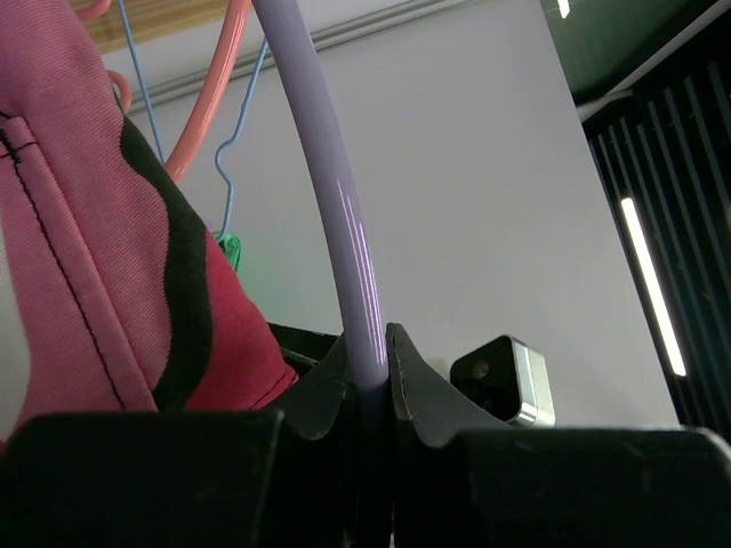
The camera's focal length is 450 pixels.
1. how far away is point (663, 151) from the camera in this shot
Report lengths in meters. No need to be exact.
Looks like 2.26 meters.
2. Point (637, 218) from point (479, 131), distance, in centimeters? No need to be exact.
I get 212 centimeters.
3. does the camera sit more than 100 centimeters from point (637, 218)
Yes
